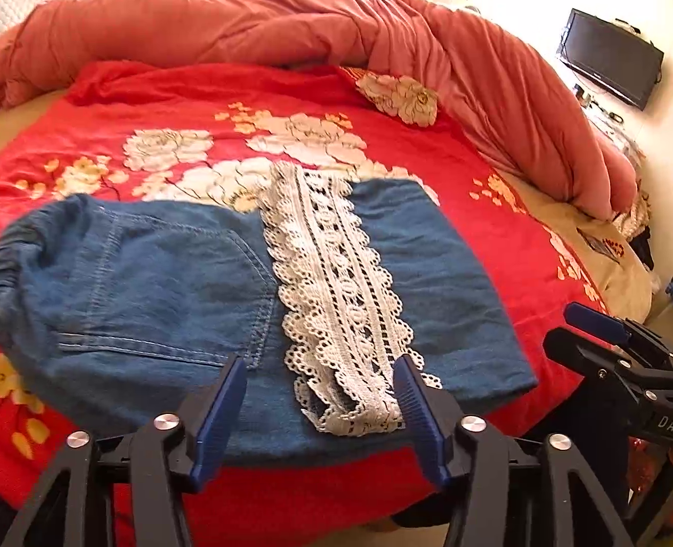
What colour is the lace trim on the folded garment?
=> Cream or off-white
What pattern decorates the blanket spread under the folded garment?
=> It has large pale flowers with smaller yellow-gold blossoms.
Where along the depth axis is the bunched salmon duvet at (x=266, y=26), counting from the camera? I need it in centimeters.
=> 46.7
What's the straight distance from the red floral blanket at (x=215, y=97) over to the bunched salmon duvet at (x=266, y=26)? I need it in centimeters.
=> 20.3
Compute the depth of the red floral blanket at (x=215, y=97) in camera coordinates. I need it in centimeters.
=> 44.4
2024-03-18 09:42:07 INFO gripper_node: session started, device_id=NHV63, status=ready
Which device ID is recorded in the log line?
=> NHV63
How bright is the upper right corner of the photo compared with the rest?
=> The wall there is very bright and looks washed out.
